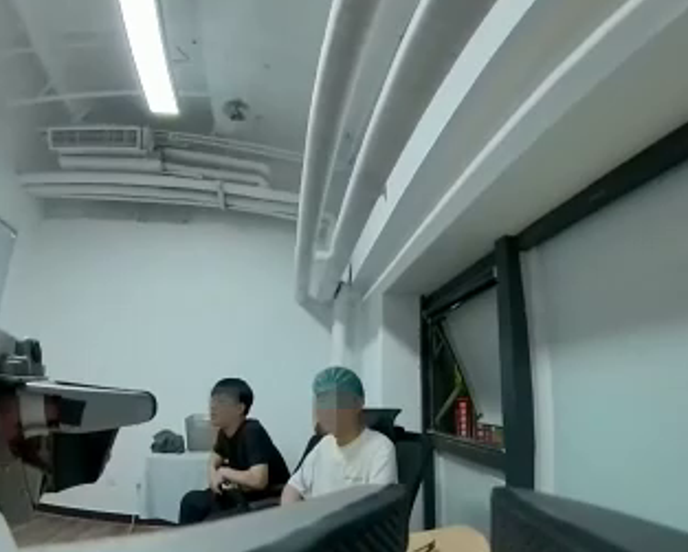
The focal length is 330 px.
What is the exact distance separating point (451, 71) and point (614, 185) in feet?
1.873

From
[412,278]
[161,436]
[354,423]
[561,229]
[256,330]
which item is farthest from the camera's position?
[256,330]

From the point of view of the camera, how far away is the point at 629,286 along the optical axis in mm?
713

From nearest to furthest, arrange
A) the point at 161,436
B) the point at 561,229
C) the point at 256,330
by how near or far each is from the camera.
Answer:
1. the point at 561,229
2. the point at 161,436
3. the point at 256,330

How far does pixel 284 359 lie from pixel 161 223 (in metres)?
1.824

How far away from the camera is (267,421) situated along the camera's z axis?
2.850m

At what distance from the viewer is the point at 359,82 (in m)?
2.293

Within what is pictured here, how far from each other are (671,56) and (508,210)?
701 mm

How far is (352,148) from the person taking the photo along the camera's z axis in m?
2.997

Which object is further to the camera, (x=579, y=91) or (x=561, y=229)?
(x=561, y=229)

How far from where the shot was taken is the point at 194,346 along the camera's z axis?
9.800ft

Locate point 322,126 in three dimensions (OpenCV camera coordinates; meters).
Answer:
(-0.087, -0.494, 1.105)

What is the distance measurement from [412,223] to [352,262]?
1.022 meters

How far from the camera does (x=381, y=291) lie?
2.191 m

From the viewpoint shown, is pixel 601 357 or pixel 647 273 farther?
pixel 601 357

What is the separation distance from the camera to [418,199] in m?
1.475

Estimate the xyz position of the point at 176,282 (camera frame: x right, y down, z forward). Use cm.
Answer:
(-157.2, 3.4, 315.9)

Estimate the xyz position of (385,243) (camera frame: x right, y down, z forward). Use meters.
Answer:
(0.237, -0.195, 1.948)

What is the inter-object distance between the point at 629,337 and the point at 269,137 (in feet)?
10.065

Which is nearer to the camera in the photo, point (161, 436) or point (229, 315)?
point (161, 436)

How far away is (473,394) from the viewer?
1.940 metres

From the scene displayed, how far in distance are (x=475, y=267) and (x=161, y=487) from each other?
2505 mm

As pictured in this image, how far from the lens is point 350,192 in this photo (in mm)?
1484
